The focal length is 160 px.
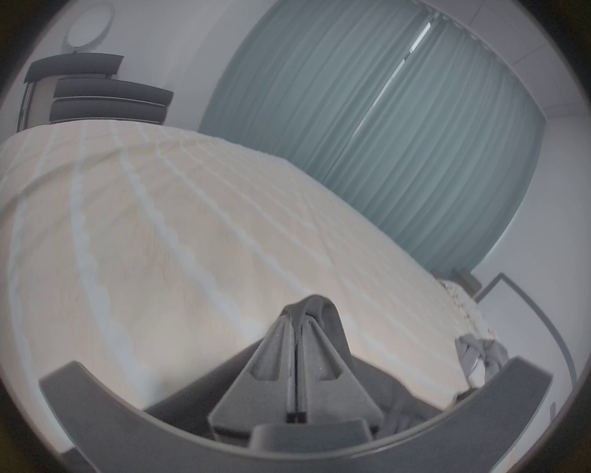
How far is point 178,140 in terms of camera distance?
31.3 cm

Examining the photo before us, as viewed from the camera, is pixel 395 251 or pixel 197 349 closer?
pixel 197 349

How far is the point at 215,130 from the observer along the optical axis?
1.583 metres

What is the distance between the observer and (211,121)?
1557 mm

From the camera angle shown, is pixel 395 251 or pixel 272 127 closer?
pixel 395 251

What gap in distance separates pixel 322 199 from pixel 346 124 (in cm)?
99.3

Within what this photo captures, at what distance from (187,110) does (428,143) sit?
2422 millimetres

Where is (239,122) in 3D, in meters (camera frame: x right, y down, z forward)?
(-0.587, -1.230, 1.439)

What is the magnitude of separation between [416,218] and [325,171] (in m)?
0.847

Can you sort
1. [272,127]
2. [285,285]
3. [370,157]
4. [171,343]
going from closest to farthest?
[171,343]
[285,285]
[370,157]
[272,127]

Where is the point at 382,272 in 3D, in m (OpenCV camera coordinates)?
(0.215, 0.087, 0.353)

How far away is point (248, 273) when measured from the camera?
0.500ft

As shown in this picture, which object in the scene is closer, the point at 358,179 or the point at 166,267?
the point at 166,267

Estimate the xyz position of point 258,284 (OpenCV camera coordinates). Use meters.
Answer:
(-0.035, 0.046, 0.149)

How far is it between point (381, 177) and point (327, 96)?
842 mm

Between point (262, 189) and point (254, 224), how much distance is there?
153 millimetres

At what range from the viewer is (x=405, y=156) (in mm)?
1000

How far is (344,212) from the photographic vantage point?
60.6 cm

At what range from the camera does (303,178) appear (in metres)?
0.720

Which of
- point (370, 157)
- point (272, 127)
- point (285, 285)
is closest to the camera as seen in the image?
point (285, 285)

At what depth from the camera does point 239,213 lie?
8.83 inches

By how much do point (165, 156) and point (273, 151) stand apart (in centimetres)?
133.3

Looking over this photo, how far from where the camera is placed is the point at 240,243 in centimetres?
18.0
